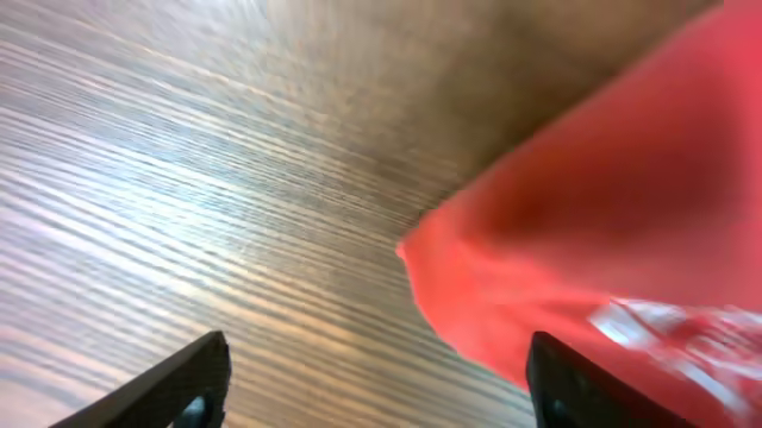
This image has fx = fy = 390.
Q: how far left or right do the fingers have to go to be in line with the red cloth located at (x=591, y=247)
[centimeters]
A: 8.0cm to the right
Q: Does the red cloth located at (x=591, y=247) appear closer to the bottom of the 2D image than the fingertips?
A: no
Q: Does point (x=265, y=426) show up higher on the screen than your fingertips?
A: no
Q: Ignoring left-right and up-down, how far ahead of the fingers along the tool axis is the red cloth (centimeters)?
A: 5.5cm
